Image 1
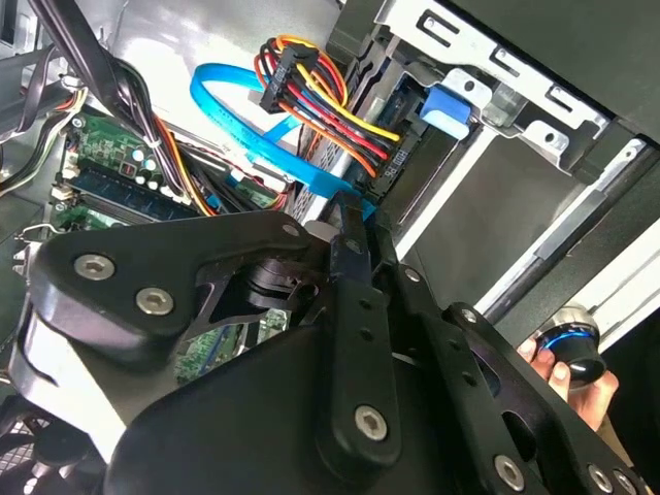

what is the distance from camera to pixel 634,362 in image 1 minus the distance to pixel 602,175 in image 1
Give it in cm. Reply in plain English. It's 46.5 centimetres farther away.
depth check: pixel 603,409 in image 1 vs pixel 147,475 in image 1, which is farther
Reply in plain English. Pixel 603,409 in image 1 is deeper.
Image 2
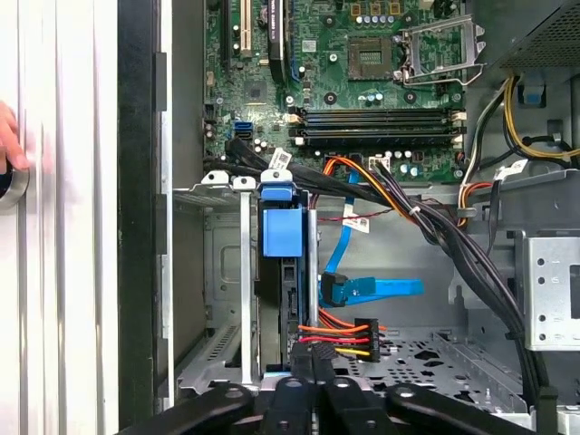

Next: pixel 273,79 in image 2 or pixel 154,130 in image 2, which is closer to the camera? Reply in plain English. That's pixel 154,130 in image 2.
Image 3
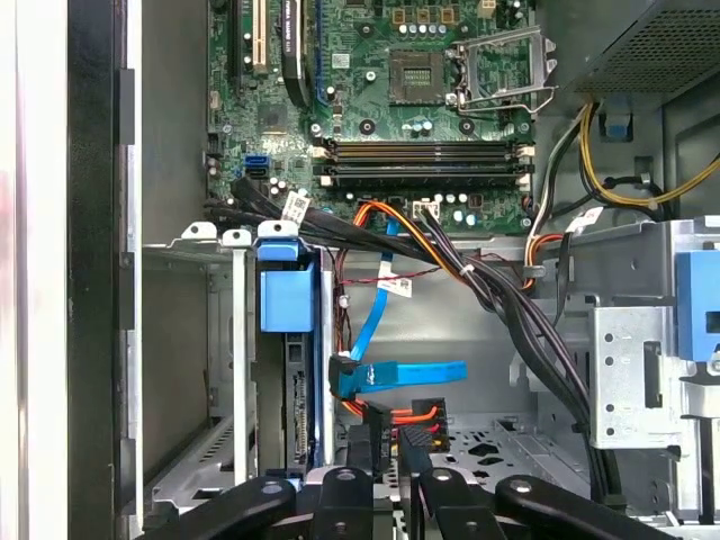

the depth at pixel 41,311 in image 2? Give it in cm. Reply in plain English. Its depth is about 36.9 centimetres.
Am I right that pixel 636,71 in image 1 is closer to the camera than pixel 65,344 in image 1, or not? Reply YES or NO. NO
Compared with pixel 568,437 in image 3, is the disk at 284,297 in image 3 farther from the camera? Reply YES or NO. NO
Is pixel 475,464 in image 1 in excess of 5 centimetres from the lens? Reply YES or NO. YES
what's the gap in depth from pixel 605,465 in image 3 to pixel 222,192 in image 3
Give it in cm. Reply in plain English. I'd say 13.1 centimetres.
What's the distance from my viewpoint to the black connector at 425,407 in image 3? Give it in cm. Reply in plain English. Roughly 20.5 centimetres.
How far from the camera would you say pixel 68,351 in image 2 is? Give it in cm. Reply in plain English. 36.8 centimetres from the camera.
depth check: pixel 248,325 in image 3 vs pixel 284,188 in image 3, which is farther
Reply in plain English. My answer is pixel 284,188 in image 3.
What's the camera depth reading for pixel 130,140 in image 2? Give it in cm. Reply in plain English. Depth: 18.6 centimetres.
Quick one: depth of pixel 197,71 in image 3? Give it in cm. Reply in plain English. That's 31.8 centimetres.
